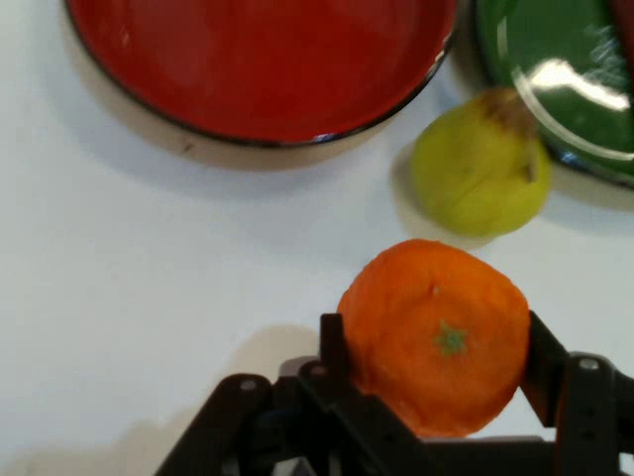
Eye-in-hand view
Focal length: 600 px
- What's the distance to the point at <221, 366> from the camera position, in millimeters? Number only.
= 334
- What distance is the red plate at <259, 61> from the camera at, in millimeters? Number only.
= 390
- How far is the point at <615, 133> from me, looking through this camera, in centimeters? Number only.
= 40.6
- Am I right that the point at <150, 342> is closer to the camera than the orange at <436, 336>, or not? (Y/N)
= N
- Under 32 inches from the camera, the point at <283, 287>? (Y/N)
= Y
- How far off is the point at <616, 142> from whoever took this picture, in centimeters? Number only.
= 40.5
